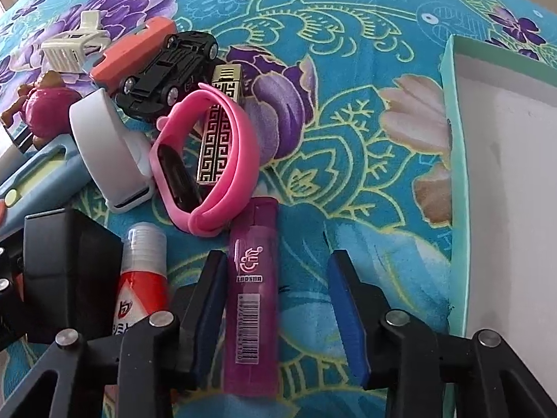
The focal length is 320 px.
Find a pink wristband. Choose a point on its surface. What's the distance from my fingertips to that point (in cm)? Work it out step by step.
Where the fingertips would meet: pixel (277, 265), depth ≈ 12.9 cm
Pink wristband: pixel (234, 187), depth ≈ 12.0 cm
Forward = object depth - fingertip depth = 12.0 - 12.9 = -0.9 cm
Right of the fingertips ≈ -1.6 cm
Down from the fingertips ≈ -3.3 cm
Total distance = √(forward² + right² + down²) = √((-0.9)² + (-1.6)² + (-3.3)²) = 3.8 cm
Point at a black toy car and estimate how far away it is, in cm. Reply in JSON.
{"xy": [148, 96], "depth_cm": 15.1}
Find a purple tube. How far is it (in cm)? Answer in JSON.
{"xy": [251, 330], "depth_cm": 10.1}
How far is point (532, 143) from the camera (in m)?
0.146
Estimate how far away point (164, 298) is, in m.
0.109
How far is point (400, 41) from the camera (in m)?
0.200
